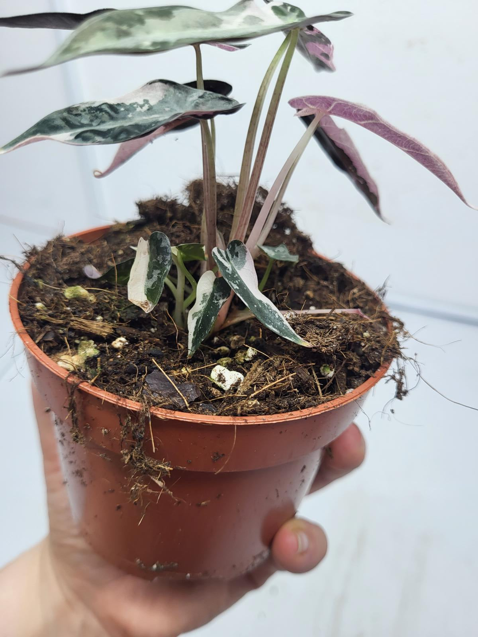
measured depth of the green and white mottled leaf at (249, 289) (m): 0.16
estimated depth of the terracotta-colored plastic pot (m): 0.17
the plant stem at (207, 172) camera range (m): 0.18
the arrow-shaped leaf at (162, 130) distance from lens (m): 0.18
viewer distance to point (288, 383) (m): 0.17
